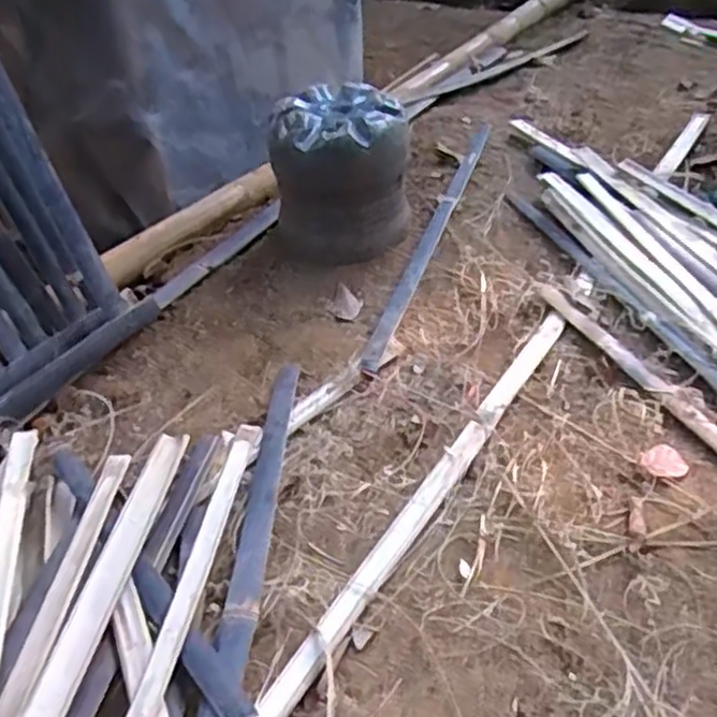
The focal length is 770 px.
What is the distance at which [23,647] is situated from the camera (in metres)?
0.80

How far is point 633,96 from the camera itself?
187.5 centimetres

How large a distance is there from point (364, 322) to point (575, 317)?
1.099 feet

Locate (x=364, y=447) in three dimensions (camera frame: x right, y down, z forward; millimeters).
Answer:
(8, 120, 1043)

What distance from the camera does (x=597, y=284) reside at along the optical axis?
4.096ft

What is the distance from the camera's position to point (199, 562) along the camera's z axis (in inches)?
33.79

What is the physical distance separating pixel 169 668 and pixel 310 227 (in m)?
0.78

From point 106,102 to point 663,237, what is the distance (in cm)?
107.5

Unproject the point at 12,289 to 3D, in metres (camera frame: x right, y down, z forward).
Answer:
(-0.546, -0.109, 1.208)

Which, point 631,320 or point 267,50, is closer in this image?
point 631,320

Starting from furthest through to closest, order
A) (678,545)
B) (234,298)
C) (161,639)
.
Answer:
1. (234,298)
2. (678,545)
3. (161,639)

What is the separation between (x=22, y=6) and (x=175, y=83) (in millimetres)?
302

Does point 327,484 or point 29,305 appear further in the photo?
point 29,305

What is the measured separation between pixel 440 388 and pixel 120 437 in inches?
18.35

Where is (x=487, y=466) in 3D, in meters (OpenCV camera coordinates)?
(0.166, 0.138, 0.981)

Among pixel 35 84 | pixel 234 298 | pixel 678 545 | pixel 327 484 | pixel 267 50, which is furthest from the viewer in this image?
pixel 267 50

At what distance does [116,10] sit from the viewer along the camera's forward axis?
4.531 ft

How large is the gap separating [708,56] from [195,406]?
171.0 cm

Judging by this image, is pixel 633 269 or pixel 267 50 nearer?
pixel 633 269

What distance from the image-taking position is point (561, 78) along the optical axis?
195.6 centimetres

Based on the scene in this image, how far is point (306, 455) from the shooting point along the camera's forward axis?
1030 millimetres

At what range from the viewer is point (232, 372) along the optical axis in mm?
1187

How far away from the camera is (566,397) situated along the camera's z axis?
107.8cm
